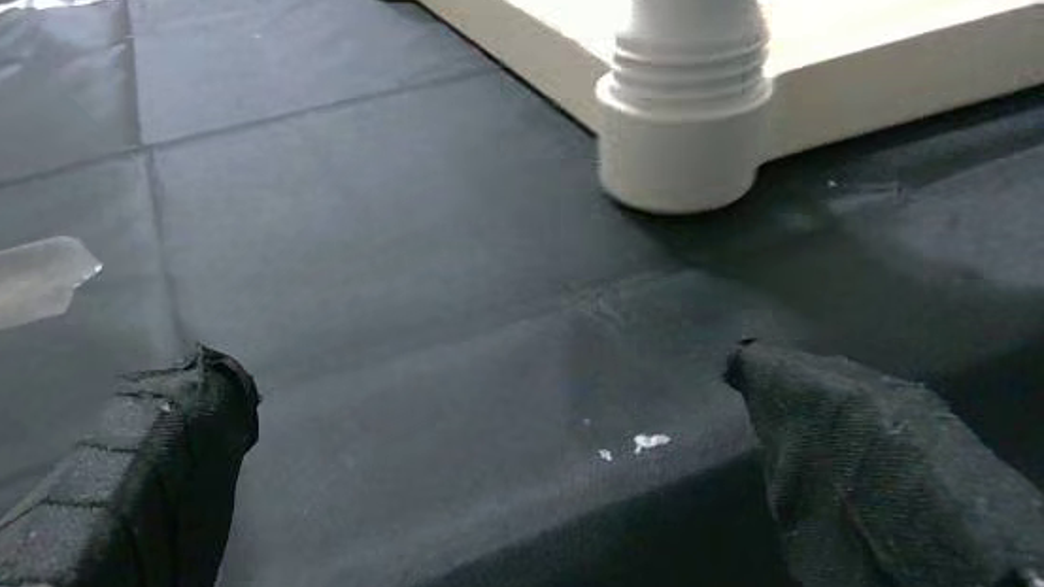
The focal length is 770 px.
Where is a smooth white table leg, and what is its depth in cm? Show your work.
Location: (686, 91)
Edge pixels: (620, 34), (765, 34)
Apparent span = 765 - 620 = 145 px
True span: about 4.2 cm
Depth = focal length * true span / apparent span = 770 * 4.2 / 145 = 22.3 cm
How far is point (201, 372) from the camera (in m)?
0.09
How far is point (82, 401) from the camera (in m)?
0.21
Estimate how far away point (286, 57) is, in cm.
43.4
